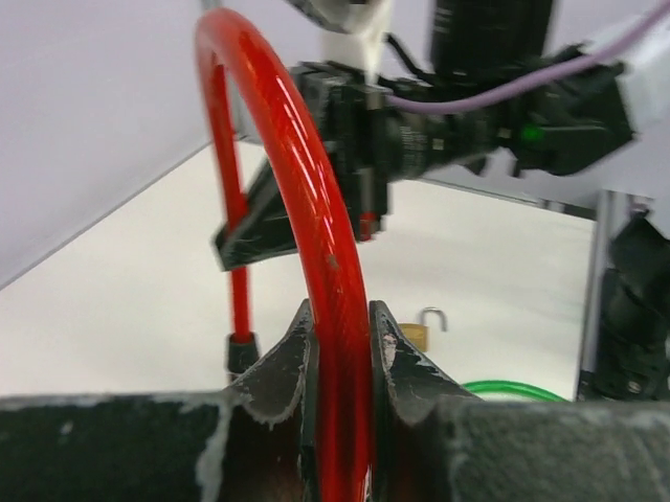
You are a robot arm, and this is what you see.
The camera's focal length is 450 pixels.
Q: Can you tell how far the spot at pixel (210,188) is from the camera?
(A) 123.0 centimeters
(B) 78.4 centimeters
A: B
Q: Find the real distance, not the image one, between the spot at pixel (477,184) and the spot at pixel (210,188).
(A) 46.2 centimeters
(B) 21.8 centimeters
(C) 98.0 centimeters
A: A
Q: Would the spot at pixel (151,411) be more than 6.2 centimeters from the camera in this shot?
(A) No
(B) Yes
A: A
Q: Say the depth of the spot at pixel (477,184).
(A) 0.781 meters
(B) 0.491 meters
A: A
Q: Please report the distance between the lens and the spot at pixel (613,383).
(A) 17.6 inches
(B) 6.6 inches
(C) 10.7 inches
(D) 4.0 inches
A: A
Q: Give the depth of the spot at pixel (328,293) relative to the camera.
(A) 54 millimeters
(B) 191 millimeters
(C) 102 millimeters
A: C
